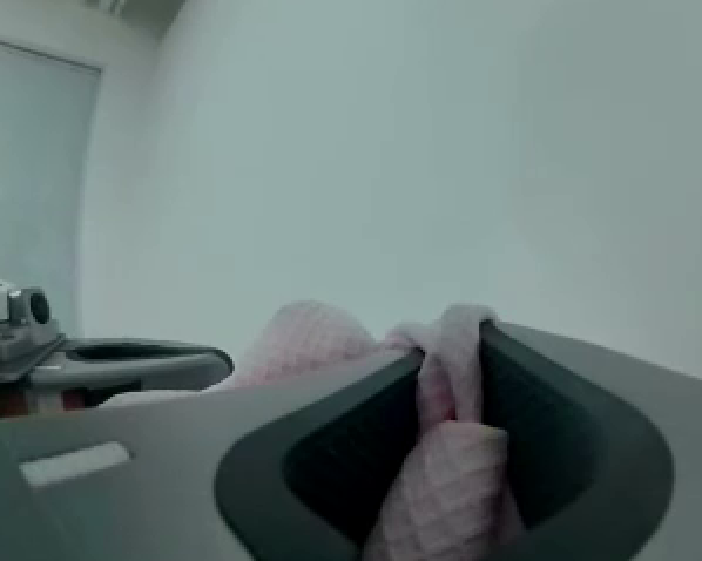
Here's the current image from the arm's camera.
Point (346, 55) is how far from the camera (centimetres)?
54.9 cm.

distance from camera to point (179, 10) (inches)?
58.7 in.

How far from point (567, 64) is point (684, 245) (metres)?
0.232 m.

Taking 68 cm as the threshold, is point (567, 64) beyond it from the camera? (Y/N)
N.

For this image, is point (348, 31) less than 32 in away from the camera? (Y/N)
Y.

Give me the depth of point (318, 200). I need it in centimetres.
62.9 cm.

